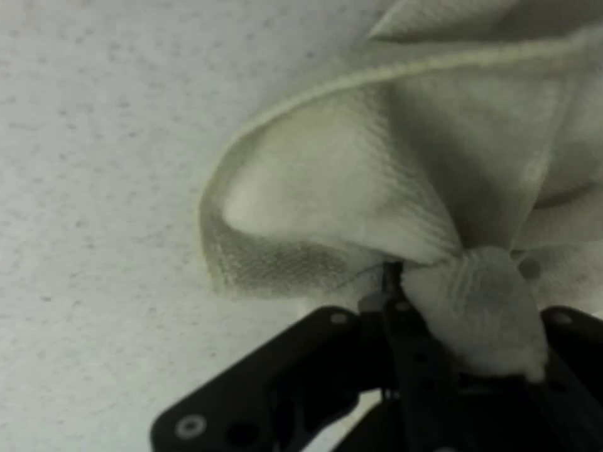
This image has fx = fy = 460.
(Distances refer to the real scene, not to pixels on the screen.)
What's the straight distance from the spot at (564, 174) over to the spot at (207, 320)? 14.1 centimeters.
What's the camera's distance to the spot at (207, 320)? 18.7 centimeters.
Tell me the distance from the camera to the spot at (95, 86). 11.9 centimeters.
Verify: the spot at (564, 174) has smaller depth from the camera than the spot at (120, 354). Yes.
The spot at (135, 402) vs the spot at (301, 194): is the first one farther from the camera? Yes.
Report the depth value at the spot at (362, 162). 12.3 centimeters.
